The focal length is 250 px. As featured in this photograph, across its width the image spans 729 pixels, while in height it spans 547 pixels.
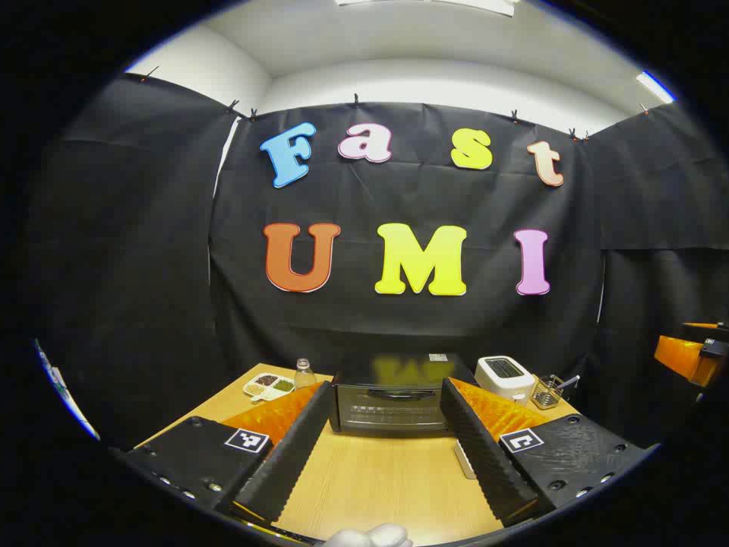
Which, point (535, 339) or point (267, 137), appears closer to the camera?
point (535, 339)

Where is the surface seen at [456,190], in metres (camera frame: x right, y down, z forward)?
(0.341, -0.362, 0.820)

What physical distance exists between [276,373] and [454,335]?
2.129ft

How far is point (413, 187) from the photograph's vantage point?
83.5 cm

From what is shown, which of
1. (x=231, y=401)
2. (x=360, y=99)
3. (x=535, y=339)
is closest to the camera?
(x=231, y=401)

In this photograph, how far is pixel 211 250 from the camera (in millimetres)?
832

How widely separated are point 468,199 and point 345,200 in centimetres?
45.9

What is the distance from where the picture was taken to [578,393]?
64.3cm

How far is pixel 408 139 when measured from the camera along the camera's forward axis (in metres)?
0.839

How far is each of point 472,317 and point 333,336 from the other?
50.8 cm

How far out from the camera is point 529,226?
0.779 metres

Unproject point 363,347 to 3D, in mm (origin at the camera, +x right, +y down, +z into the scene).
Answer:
(-8, 298, 825)

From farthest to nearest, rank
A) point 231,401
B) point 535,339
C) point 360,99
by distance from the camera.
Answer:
point 360,99 > point 535,339 > point 231,401

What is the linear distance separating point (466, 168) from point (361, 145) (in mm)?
434

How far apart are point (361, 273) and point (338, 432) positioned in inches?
22.74

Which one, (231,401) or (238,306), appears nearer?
(231,401)

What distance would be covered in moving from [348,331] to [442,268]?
0.418 meters

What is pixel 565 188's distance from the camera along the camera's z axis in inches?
28.29

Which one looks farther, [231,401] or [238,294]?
[238,294]

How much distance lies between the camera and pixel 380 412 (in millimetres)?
438

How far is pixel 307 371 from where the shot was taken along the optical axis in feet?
1.640

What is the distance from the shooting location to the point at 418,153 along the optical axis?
2.734ft

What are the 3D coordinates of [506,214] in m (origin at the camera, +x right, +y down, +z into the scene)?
(0.538, -0.264, 0.793)
